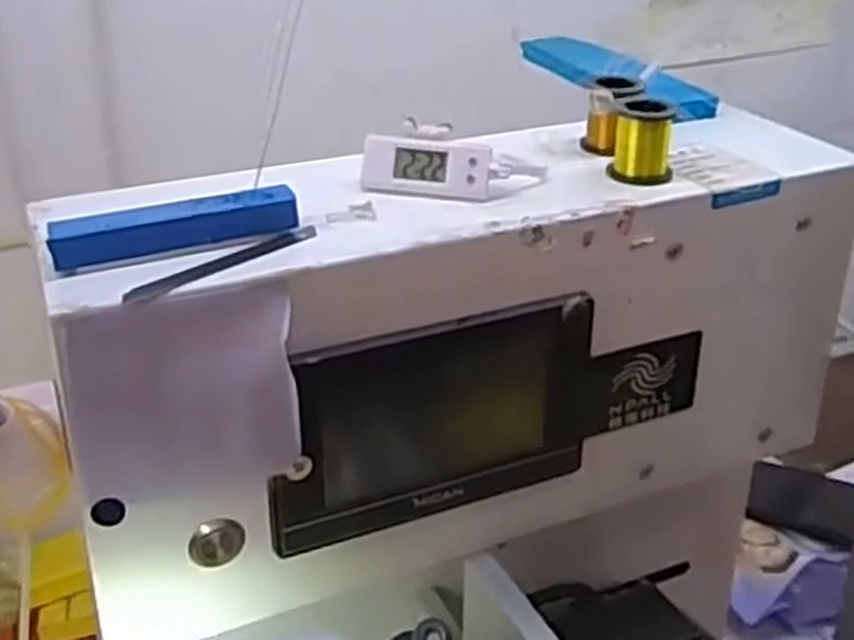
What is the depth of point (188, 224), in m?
0.336
